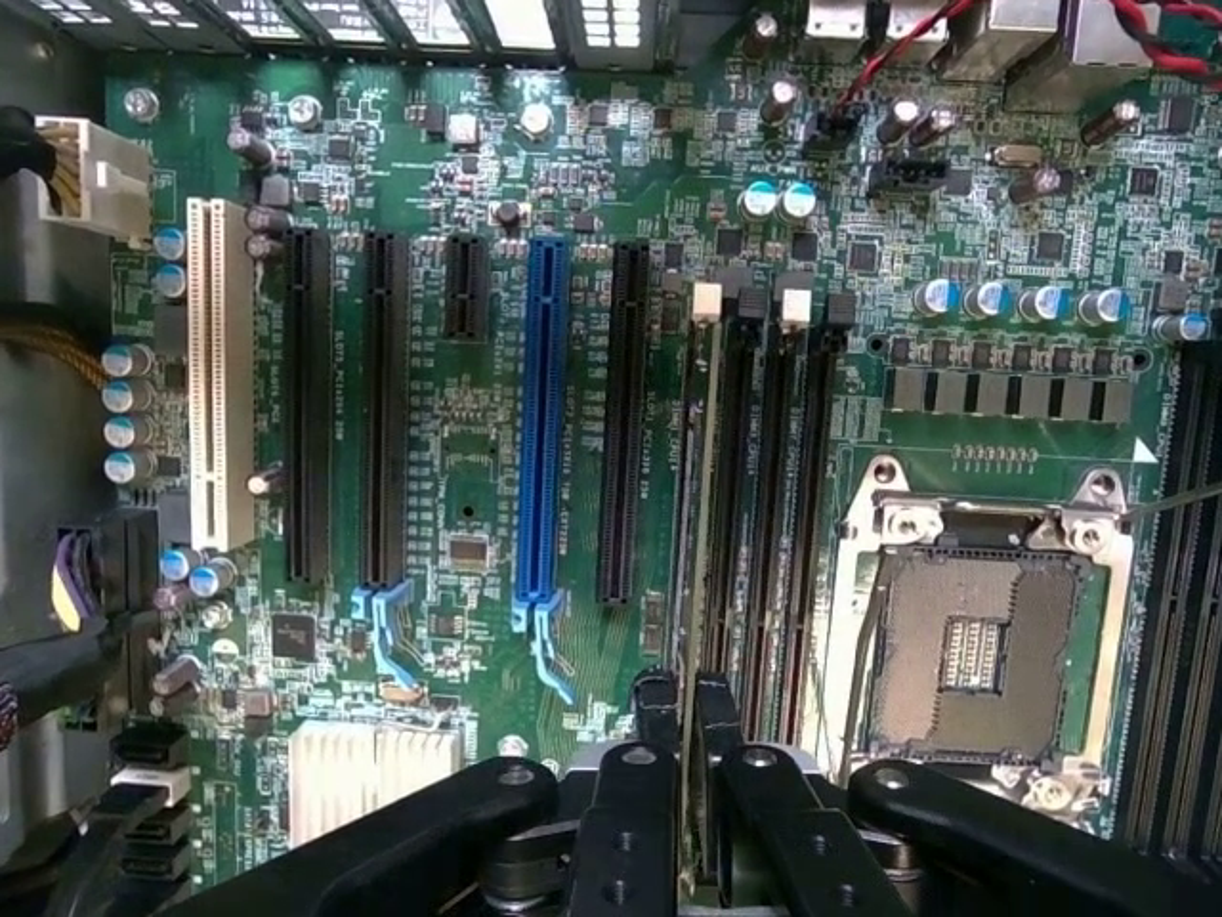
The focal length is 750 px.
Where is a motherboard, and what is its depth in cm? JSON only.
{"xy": [617, 373], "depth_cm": 18.8}
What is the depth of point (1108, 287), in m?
0.184
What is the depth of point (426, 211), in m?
0.189
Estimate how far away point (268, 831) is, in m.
0.212
